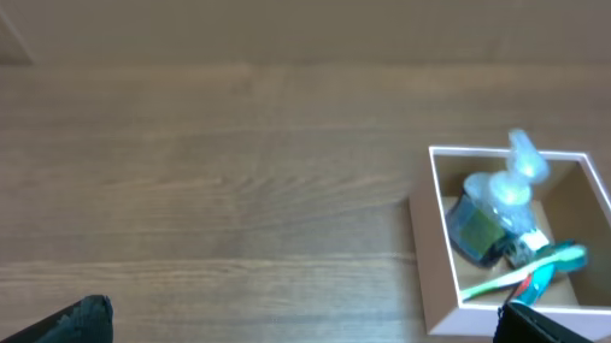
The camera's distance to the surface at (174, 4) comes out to 0.59 meters.
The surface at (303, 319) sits 0.43 meters from the camera.
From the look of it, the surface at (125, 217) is 0.50 meters from the camera.
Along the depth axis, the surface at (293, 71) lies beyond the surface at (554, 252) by 0.24 meters.
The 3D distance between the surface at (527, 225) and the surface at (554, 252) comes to 0.08 meters.
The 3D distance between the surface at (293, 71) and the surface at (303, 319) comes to 0.42 meters.
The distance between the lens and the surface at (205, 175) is 0.55 meters.
